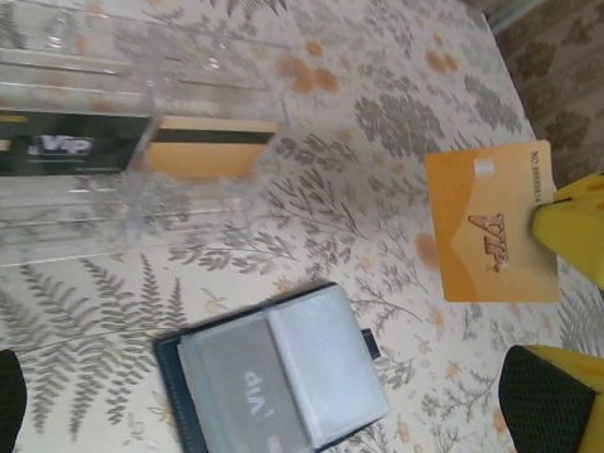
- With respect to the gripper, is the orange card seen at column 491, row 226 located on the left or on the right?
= right
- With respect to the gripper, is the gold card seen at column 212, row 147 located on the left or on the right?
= left
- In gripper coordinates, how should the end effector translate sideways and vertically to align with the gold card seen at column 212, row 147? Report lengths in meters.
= left by 0.027, down by 0.040
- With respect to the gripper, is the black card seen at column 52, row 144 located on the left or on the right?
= left
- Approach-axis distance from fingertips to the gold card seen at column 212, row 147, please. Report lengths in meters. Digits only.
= 0.226
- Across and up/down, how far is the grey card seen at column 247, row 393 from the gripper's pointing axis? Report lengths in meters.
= left by 0.005, down by 0.176
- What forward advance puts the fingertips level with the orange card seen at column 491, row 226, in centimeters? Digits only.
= 13.8
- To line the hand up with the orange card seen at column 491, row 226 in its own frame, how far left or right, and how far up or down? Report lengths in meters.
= right by 0.114, down by 0.047
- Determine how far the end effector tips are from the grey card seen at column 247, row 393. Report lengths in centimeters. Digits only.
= 23.3
